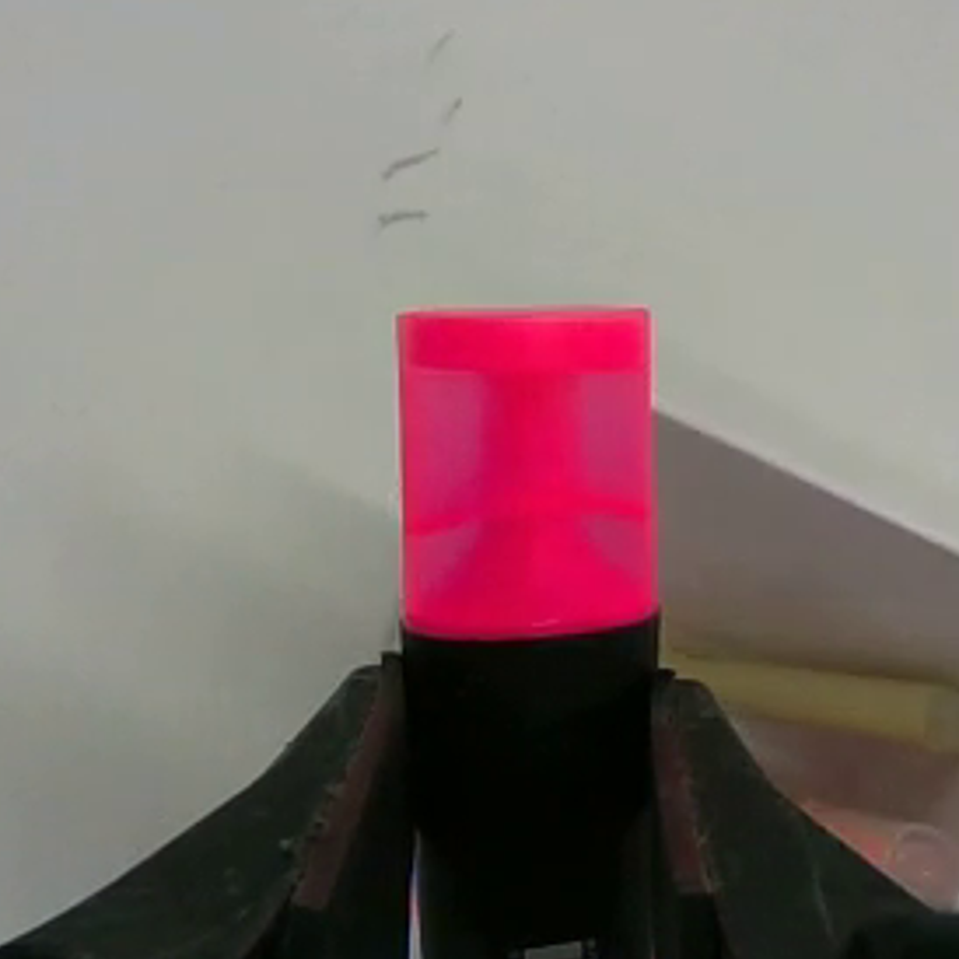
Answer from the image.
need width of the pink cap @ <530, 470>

25 millimetres

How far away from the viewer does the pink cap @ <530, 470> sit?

I'd say 132 millimetres.

